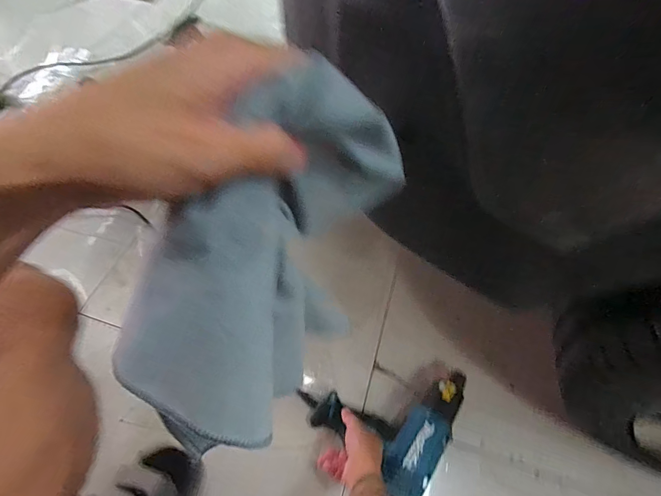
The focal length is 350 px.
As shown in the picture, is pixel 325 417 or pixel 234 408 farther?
pixel 325 417

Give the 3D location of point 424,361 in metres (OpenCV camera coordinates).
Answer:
(0.184, 0.223, 0.690)

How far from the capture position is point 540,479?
59.5cm

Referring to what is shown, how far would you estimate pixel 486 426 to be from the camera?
629 millimetres

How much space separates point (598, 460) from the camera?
1.936 ft

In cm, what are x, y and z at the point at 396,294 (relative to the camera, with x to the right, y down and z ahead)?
(14.7, 10.3, 77.6)

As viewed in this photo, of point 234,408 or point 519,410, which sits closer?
point 234,408

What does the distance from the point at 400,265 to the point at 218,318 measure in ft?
2.17

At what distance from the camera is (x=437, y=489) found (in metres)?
0.60

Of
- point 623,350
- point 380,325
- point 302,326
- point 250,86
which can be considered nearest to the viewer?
point 250,86

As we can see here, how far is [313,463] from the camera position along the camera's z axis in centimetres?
59.5

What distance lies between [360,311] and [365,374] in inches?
5.05

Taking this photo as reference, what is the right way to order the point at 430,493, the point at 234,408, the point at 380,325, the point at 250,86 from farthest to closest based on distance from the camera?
1. the point at 380,325
2. the point at 430,493
3. the point at 234,408
4. the point at 250,86

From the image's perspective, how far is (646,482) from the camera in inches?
23.14

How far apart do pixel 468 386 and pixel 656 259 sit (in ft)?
1.33

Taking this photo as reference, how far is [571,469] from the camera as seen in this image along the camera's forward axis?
1.940ft

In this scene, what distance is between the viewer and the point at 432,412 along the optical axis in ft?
1.90

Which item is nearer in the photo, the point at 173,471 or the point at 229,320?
the point at 229,320

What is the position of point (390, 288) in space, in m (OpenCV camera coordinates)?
(0.132, 0.090, 0.776)

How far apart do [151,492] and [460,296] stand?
66.1 centimetres

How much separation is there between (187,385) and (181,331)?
0.03 meters

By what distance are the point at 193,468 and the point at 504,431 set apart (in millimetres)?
532

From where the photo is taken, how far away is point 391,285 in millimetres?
780
